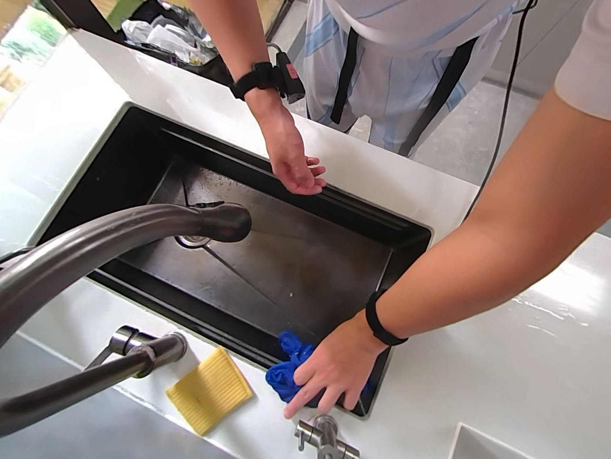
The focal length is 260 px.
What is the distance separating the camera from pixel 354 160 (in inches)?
21.40

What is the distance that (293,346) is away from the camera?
573 mm

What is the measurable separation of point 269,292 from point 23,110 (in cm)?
68.9

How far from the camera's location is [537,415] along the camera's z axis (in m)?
0.410

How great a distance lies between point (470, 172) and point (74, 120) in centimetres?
156.6

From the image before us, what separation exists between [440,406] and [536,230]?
0.367 metres

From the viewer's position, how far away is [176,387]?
42.2 cm

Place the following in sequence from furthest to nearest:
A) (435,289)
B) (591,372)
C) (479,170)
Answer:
(479,170)
(591,372)
(435,289)

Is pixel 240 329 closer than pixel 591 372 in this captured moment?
No

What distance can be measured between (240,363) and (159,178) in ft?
1.835

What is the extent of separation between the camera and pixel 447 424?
1.380 feet

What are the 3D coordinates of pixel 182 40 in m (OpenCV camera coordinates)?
(-0.316, -0.485, 0.668)

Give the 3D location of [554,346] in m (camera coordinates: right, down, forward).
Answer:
(0.422, 0.198, 0.440)

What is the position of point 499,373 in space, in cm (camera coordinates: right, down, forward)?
(31.5, 23.4, 42.3)

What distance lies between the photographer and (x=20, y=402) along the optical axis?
210mm

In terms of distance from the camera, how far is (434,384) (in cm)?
43.0

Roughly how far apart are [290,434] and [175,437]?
18.3 centimetres

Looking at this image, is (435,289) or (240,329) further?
(240,329)

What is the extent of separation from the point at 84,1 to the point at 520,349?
111.4 cm

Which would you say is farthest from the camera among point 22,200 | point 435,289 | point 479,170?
point 479,170

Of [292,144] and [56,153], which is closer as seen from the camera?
[292,144]

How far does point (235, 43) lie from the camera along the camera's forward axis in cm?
36.6

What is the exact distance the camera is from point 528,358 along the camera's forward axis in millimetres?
430
